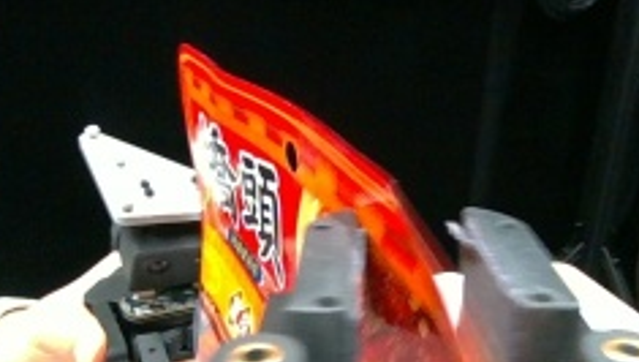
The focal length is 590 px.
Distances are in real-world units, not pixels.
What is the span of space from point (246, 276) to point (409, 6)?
3.923ft

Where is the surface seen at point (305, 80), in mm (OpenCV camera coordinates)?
(-26, -213, 1281)

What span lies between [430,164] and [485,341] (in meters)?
1.38

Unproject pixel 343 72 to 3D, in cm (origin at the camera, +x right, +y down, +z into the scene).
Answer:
(5.6, -23.5, 130.0)

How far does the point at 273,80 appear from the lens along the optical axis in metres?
1.26

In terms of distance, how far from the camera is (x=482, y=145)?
1.47 m

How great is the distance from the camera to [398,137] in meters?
1.39

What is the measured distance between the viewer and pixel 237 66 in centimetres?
123.1

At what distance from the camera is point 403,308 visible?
0.413 ft

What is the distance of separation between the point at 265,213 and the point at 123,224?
98 millimetres

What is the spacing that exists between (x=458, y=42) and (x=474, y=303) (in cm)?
134.5

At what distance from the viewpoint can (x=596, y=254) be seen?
1.56 metres

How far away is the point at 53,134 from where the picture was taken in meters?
1.17

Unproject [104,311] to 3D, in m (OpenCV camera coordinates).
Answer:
(-0.094, 0.058, 0.263)

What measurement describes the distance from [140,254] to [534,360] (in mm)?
208

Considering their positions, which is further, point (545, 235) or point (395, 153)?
point (545, 235)

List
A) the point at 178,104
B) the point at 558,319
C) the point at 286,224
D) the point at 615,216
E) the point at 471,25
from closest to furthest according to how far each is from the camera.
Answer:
the point at 558,319, the point at 286,224, the point at 178,104, the point at 471,25, the point at 615,216

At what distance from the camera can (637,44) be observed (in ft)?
4.51

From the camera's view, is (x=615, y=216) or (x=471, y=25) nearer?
(x=471, y=25)

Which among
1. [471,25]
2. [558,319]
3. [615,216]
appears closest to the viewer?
[558,319]

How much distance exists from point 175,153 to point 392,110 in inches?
19.36

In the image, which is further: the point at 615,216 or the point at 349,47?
the point at 615,216

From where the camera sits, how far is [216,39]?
120.0cm
